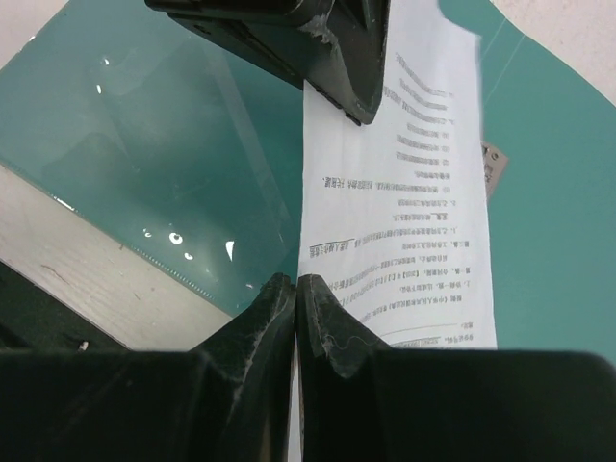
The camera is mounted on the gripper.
<question>Say the depth of the surface at (537,163).</question>
<answer>32.4 cm.</answer>
<question>What distance separates the surface at (517,61) from the camera?</question>
<answer>33.1 cm.</answer>
<question>Judging by depth only, is the surface at (472,375) nearer to the viewer than the surface at (450,58)? (Y/N)</question>
<answer>Y.</answer>
<question>Based on this photo, what's the distance between the surface at (475,54) and the surface at (199,164)?</question>
<answer>22.6 cm.</answer>
<question>The surface at (475,54) vs the surface at (246,77): how much deeper into the scene is the first?</question>
<answer>5.3 cm.</answer>
<question>Looking at this photo, what's the depth of the surface at (199,164)?</question>
<answer>25.0 cm.</answer>
<question>Measure the surface at (246,77) to the surface at (450,58), straight line.</question>
<answer>14.9 cm.</answer>
